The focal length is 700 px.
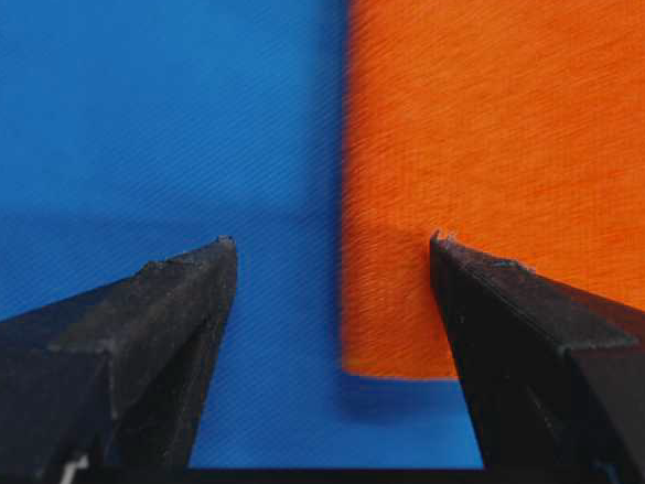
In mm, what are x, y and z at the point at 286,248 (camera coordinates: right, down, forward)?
(-9, 2, 178)

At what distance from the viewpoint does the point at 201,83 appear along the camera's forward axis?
177 mm

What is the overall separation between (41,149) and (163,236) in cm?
3.7

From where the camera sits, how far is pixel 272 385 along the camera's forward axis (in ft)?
0.577

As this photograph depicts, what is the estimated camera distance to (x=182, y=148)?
17.6 centimetres

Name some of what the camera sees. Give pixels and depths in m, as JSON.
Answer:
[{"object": "orange towel", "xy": [414, 301], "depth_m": 0.177}]

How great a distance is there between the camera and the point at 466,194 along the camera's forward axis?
169 mm

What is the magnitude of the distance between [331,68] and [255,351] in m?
0.075

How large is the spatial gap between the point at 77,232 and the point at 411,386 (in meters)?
0.092

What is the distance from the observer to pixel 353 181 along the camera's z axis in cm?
17.1

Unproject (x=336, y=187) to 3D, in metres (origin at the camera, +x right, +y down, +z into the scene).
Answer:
(0.004, -0.014, 0.180)

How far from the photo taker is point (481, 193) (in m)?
0.170

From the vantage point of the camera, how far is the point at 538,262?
178mm

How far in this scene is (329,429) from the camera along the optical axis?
0.579ft

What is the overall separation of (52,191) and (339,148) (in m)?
0.073
